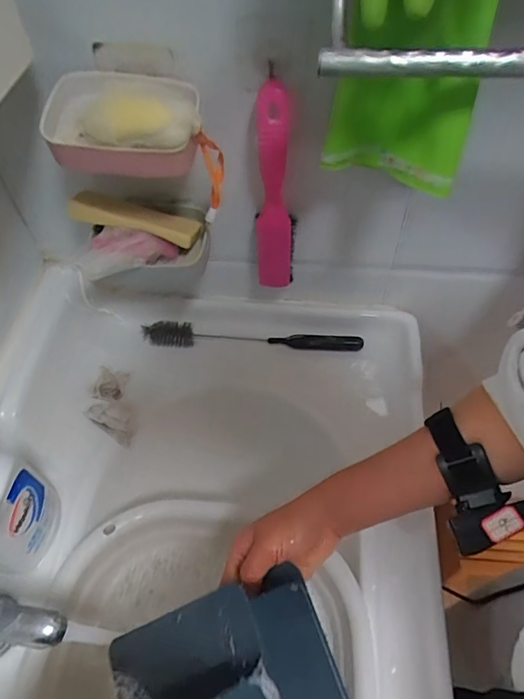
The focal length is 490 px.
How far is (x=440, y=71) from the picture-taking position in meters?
0.32

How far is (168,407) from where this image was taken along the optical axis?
62.4cm

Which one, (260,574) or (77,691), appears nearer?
(260,574)

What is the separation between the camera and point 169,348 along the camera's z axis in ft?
2.15

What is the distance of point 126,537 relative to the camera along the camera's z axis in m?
0.52

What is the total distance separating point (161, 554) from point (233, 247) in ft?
1.22

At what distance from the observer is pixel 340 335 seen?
2.149ft

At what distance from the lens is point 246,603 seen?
0.33 metres

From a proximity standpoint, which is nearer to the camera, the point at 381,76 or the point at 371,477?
the point at 381,76

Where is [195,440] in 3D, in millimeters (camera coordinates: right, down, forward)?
(-87, 120, 637)

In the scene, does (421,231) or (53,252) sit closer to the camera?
(421,231)

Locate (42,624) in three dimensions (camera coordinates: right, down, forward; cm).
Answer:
(-17.0, 21.2, 37.6)

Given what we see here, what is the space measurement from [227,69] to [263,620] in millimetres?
446

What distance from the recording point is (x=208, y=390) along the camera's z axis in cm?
62.4

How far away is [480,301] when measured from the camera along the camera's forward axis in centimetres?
63.7

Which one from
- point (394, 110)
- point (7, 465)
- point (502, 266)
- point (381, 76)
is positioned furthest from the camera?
point (502, 266)

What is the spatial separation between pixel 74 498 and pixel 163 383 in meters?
0.17

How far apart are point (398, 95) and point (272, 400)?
377 mm

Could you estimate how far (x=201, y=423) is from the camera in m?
0.63

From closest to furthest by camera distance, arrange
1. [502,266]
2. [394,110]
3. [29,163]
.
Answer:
1. [394,110]
2. [29,163]
3. [502,266]

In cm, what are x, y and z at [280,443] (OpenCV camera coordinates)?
(2.4, 12.2, 63.3)

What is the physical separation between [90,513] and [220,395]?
0.21m

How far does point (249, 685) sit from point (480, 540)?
0.680 feet
